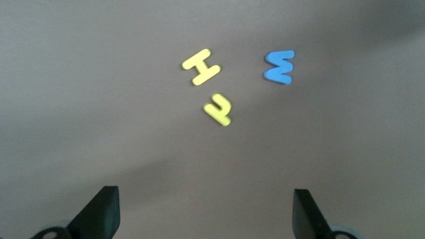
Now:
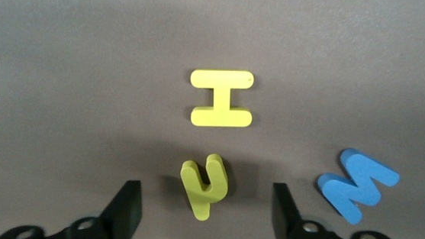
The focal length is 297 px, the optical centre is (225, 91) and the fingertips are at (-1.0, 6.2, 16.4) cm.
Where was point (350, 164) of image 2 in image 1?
[270, 59]
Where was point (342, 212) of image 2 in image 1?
[281, 81]
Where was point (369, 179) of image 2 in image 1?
[283, 60]
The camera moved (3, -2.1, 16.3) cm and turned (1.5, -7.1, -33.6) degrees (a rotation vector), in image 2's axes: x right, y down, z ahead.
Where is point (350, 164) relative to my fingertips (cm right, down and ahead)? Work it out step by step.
Match in image 1: (270, 59)
Lens distortion: small
With the camera's turn undone = (270, 59) rotated by (-1.5, 7.1, 33.6) degrees = (315, 107)
Shift in y = 107 - 164 = -57 px
Pixels from centre = 107 - 91 = 16 px
Depth = (focal length × move down - pixels from centre × move ahead) / shift = (297 × (-2.1) - 16 × 16.3) / (-57) = (-623.7 - 260.8) / (-57) = -884.5 / (-57) = 15.5 cm
Right of the camera = (x - centre x) × depth / focal length = (350 - 225) × 15.5 / 297 = 6.5 cm
Down from the camera = (y - centre y) × depth / focal length = (164 - 91) × 15.5 / 297 = 3.8 cm
Offset = (right, down, depth) - fingertips = (6.5, 3.8, 15.5) - (-1.0, 6.2, 16.4) = (7.5, -2.4, -0.9) cm
Between the fingers? no
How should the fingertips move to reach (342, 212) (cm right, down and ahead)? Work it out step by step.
Match in image 1: (281, 81)
Lens distortion: small
With the camera's turn undone = (281, 81) rotated by (-1.5, 7.1, 33.6) degrees = (312, 133)
Shift in y = 133 - 212 = -79 px
Pixels from centre = 133 - 91 = 42 px
Depth = (focal length × move down - pixels from centre × move ahead) / shift = (297 × (-2.1) - 42 × 16.3) / (-79) = (-623.7 - 684.6) / (-79) = -1308.3 / (-79) = 16.6 cm
Right of the camera ≈ 6.7 cm
Down from the camera ≈ 6.9 cm
Offset = (right, down, depth) - fingertips = (6.7, 6.9, 16.6) - (-1.0, 6.2, 16.4) = (7.7, 0.7, 0.2) cm
Between the fingers? no
